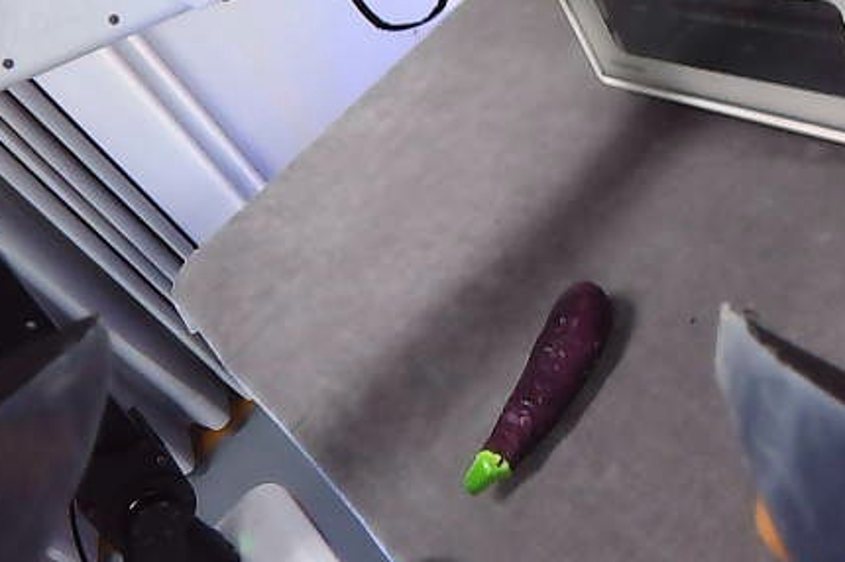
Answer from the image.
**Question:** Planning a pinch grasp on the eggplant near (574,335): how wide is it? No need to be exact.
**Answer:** Around 4 cm.

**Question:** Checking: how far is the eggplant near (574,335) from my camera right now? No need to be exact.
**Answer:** Around 62 cm.

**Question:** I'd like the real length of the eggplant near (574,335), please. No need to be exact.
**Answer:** Around 15 cm.

